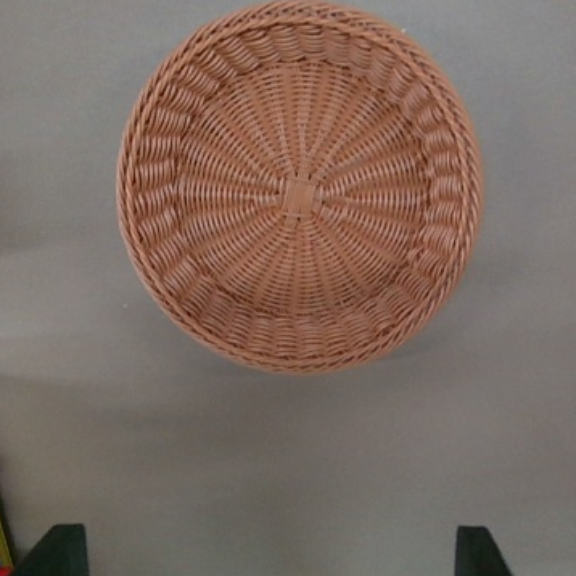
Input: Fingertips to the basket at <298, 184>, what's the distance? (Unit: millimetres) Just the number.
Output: 417
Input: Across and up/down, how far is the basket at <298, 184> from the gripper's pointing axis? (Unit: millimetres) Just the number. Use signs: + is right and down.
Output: [-7, -118]
